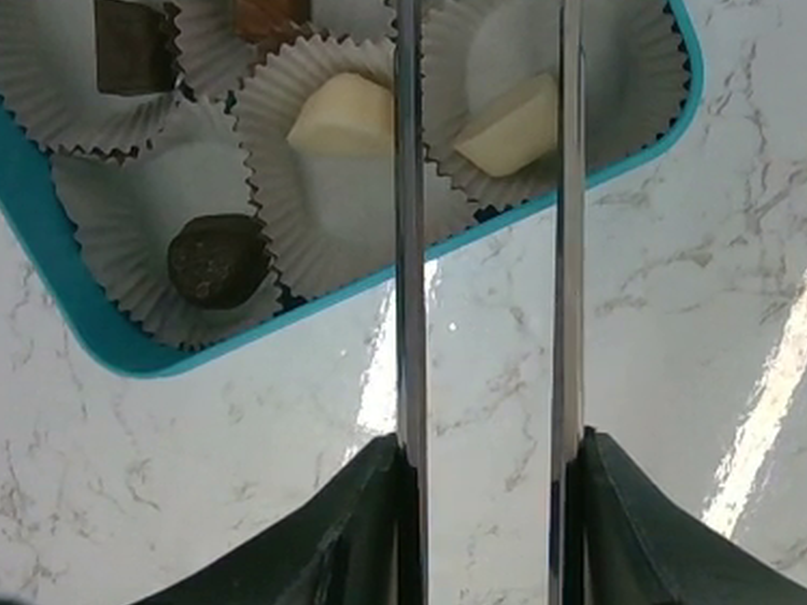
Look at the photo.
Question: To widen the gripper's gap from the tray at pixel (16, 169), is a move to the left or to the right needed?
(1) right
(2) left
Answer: (1) right

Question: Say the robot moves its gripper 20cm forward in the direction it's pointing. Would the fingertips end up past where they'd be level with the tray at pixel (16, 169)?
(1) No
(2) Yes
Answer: (2) Yes

